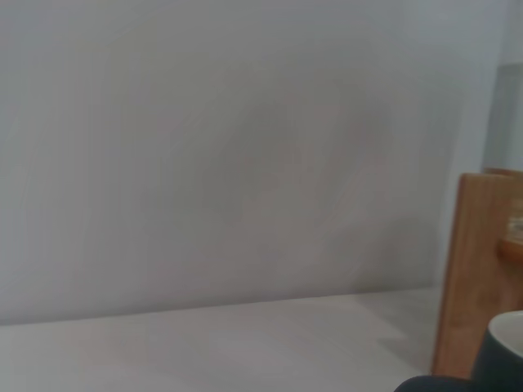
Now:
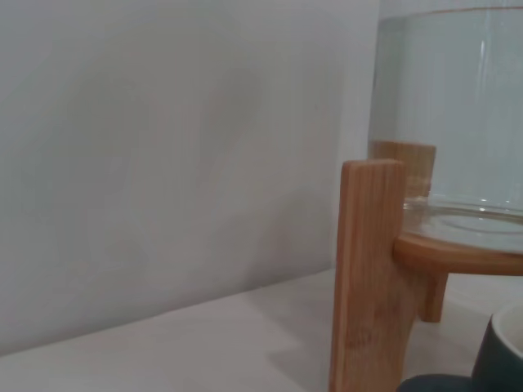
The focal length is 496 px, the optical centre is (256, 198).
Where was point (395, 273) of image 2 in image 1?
[498, 270]
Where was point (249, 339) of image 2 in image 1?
[360, 325]
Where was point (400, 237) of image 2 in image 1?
[504, 238]
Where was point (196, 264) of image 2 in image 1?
[315, 262]
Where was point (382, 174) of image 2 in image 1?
[493, 185]
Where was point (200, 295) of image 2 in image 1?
[315, 290]
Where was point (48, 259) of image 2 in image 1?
[207, 237]
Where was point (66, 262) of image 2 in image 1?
[219, 242]
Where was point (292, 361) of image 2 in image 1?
[398, 345]
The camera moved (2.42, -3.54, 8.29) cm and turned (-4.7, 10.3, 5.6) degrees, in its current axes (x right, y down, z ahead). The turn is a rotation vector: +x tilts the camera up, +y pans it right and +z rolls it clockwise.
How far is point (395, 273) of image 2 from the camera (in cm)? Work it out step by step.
In image 1: (498, 270)
Lens distortion: small
With the camera's turn undone = (498, 270) rotated by (4.7, -10.3, -5.6) degrees = (398, 207)
Disparity in y = 207 - 273 = -66 px
Pixels from centre = 207 - 198 = 9 px
Depth = (focal length * move down - pixels from centre * move ahead) / disparity = (496 * (-3.54) - 9 * 8.29) / (-66) = (-1755.84 - 74.61) / (-66) = -1830.45 / (-66) = 27.7 cm
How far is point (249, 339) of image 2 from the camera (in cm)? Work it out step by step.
In image 1: (360, 325)
Lens distortion: small
With the camera's turn undone = (360, 325) rotated by (4.7, -10.3, -5.6) degrees = (278, 274)
Disparity in y = 274 - 339 = -65 px
Pixels from centre = 274 - 198 = 76 px
Depth = (focal length * move down - pixels from centre * move ahead) / disparity = (496 * (-3.54) - 76 * 8.29) / (-65) = (-1755.84 - 630.04) / (-65) = -2385.88 / (-65) = 36.7 cm
